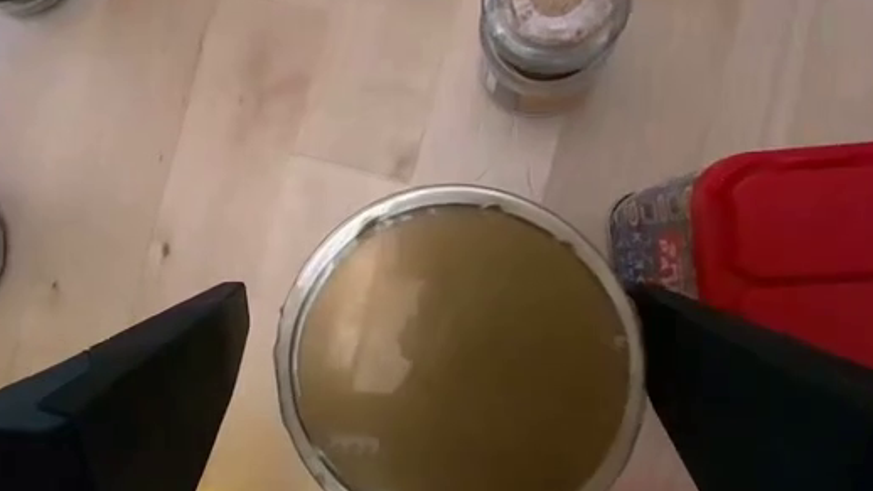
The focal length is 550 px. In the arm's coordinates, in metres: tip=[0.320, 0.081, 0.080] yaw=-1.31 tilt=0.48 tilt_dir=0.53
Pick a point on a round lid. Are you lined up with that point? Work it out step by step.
Round lid: pixel (459, 348)
Going straight down, the gripper lands at: (434, 315)
Error right in the image ~ 0.005 m
Error up in the image ~ -0.003 m
Image right, in the arm's axes = (cos(yaw), sin(yaw)) = (cos(-1.31), sin(-1.31)) = (0.258, -0.966)
Image up, in the arm's axes = (-sin(yaw), cos(yaw)) = (0.966, 0.258)
Move = error right * image right + error up * image up = 0.005 * (0.258, -0.966) + (-0.003) * (0.966, 0.258) = (-0.002, -0.006) m
Goal = tip + move = (0.320, 0.081) + (-0.002, -0.006) = (0.318, 0.075) m
Length of the move = sqrt((-0.002)**2 + (-0.006)**2) = 0.006 m
Lined up (within 0.02 m)? 0.006 < 0.02, so yes
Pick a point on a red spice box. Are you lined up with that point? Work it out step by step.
Red spice box: pixel (777, 233)
Going straight down, the gripper lands at: (434, 315)
Error right in the image ~ 0.067 m
Error up in the image ~ 0.016 m
Image right, in the arm's axes = (cos(yaw), sin(yaw)) = (cos(-1.31), sin(-1.31)) = (0.258, -0.966)
Image up, in the arm's axes = (-sin(yaw), cos(yaw)) = (0.966, 0.258)
Move = error right * image right + error up * image up = 0.067 * (0.258, -0.966) + 0.016 * (0.966, 0.258) = (0.033, -0.061) m
Goal = tip + move = (0.320, 0.081) + (0.033, -0.061) = (0.353, 0.020) m
Length of the move = sqrt(0.033**2 + (-0.061)**2) = 0.069 m
Lined up (within 0.02 m)? 0.069 >= 0.02, so no
